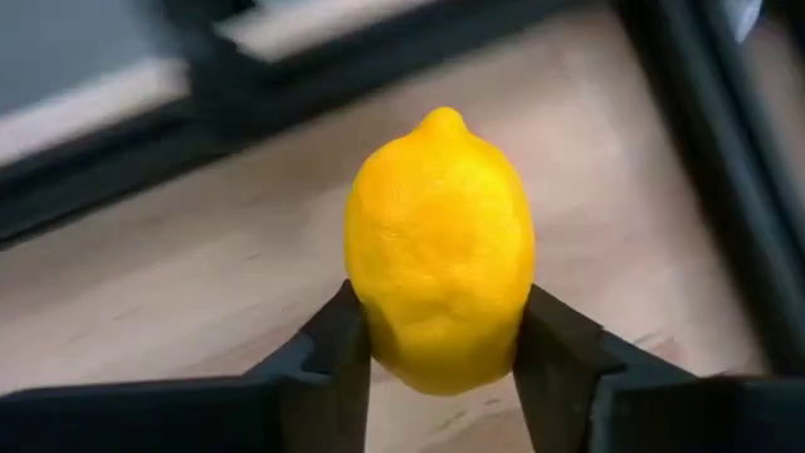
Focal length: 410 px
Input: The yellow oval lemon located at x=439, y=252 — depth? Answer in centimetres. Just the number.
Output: 8.2
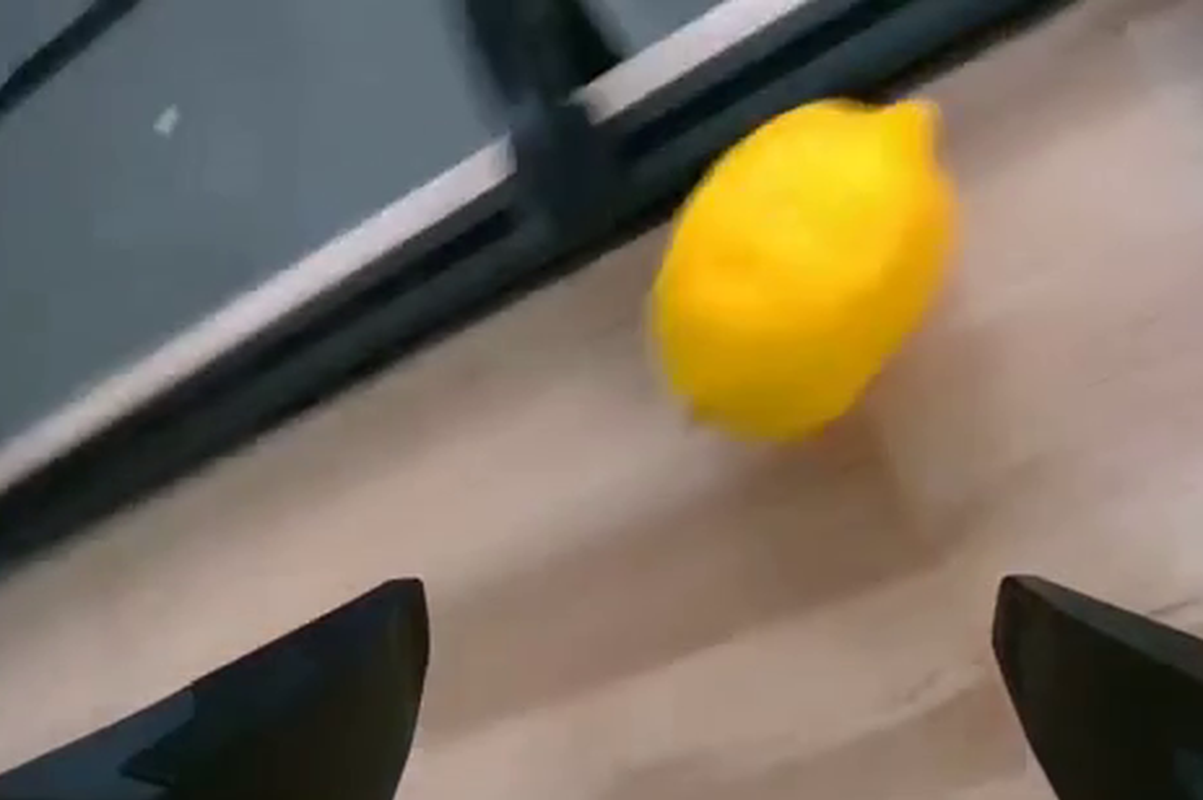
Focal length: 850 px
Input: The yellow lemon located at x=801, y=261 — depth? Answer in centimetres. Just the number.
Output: 14.6
